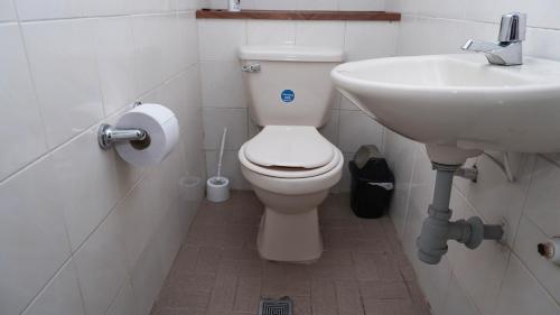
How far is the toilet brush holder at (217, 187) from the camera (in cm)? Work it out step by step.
Endpoints: (217, 176), (217, 202)
Physical size: about 13.8 cm
Size in pixels = 202 - 176 = 26 px
Focal length: about 360 px
Depth = focal length * physical size / size in pixels = 360 * 13.8 / 26 = 191.1 cm
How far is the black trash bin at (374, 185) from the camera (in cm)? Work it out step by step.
Endpoints: (370, 144), (373, 218)
Physical size: about 34.4 cm
Size in pixels = sqrt((373 - 370)^2 + (218 - 144)^2) = 74 px
Depth = focal length * physical size / size in pixels = 360 * 34.4 / 74 = 167.4 cm
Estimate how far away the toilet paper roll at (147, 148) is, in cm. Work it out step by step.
Endpoints: (114, 127), (179, 127)
Physical size: about 16.0 cm
Size in pixels = 179 - 114 = 65 px
Depth = focal length * physical size / size in pixels = 360 * 16.0 / 65 = 88.6 cm
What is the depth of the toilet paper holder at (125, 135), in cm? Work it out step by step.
Endpoints: (98, 144), (147, 133)
Physical size: about 11.9 cm
Size in pixels = sqrt((147 - 98)^2 + (144 - 133)^2) = 50 px
Depth = focal length * physical size / size in pixels = 360 * 11.9 / 50 = 85.7 cm
